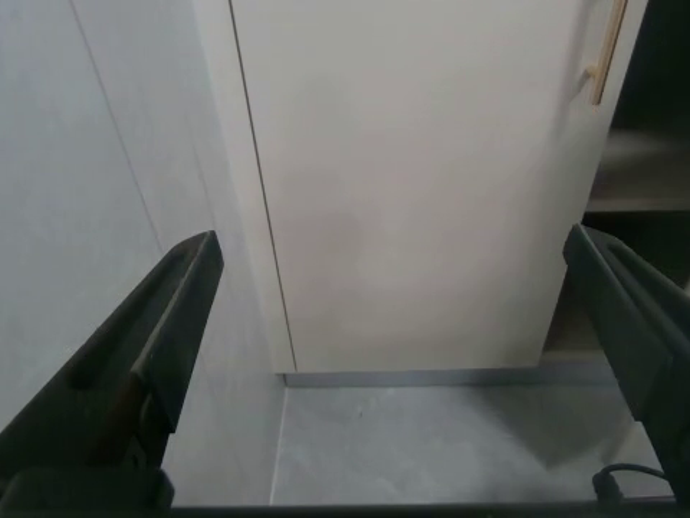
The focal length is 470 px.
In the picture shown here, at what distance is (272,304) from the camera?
2.279ft

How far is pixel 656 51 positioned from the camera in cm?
47.7

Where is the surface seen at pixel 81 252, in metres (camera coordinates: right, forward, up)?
(-0.137, 0.247, 0.003)

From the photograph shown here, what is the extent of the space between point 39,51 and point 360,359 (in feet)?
2.07

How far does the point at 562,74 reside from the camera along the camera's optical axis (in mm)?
491

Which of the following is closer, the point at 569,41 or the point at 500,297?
the point at 569,41

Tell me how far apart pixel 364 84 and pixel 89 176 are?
0.32 m

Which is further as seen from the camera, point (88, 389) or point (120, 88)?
point (120, 88)

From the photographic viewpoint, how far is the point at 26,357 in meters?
0.20

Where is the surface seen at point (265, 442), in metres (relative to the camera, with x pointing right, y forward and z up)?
(-0.117, 0.683, -0.268)

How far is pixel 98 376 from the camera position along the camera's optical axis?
79 millimetres

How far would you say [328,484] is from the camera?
0.72 meters

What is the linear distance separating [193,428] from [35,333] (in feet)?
0.73

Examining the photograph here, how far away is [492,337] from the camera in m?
0.74

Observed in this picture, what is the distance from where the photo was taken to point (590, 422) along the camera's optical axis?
30.36 inches

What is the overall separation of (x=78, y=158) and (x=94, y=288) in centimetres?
6.9

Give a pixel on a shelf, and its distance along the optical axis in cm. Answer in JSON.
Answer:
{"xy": [664, 158], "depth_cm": 55.2}

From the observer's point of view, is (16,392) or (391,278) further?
(391,278)
